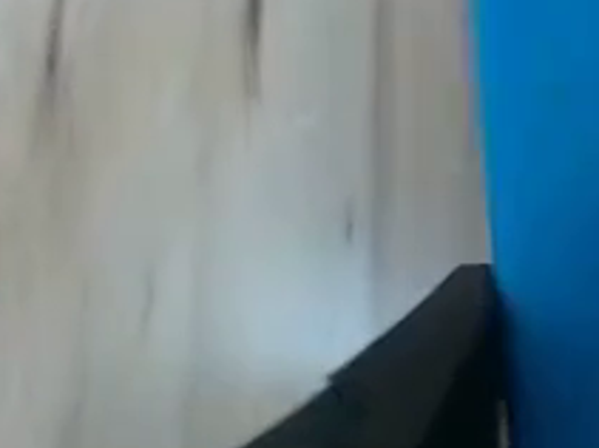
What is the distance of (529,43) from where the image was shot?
0.301ft

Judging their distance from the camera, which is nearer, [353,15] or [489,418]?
[489,418]

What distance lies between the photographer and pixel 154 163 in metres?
0.115

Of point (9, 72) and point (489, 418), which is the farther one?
point (9, 72)

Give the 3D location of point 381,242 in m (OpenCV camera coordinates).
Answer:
(0.009, 0.002, 0.106)

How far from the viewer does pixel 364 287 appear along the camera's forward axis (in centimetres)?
10.6

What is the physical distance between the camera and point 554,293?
0.294ft

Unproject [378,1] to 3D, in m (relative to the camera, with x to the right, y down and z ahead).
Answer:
(0.009, -0.026, 0.108)

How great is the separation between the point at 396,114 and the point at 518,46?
1.9 cm

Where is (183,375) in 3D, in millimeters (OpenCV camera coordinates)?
(-12, 17, 112)

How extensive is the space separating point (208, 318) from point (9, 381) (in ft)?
0.079

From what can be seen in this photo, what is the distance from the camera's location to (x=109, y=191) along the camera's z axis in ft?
0.380

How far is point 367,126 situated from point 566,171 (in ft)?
0.086

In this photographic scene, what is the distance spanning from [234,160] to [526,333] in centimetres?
4.1

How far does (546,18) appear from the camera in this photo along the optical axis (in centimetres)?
9.1

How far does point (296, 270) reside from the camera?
0.357 ft

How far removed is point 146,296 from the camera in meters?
0.114

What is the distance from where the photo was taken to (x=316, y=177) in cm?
10.9

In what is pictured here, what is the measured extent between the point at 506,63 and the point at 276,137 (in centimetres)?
3.0
